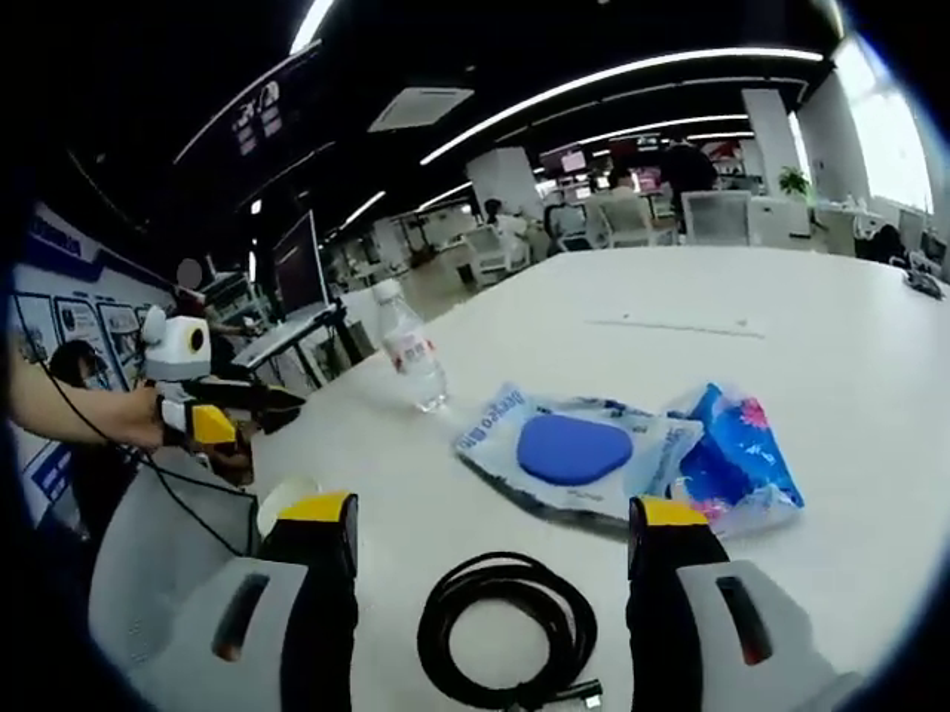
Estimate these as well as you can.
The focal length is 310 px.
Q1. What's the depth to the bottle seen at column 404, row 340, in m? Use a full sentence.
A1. The estimated depth of the bottle seen at column 404, row 340 from the camera is 0.370 m.

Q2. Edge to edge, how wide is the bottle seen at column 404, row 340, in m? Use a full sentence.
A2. The breadth of the bottle seen at column 404, row 340 is about 0.051 m.

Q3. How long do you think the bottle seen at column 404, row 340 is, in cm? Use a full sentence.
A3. A ruler laid along the bottle seen at column 404, row 340 would read about 17.6 cm.

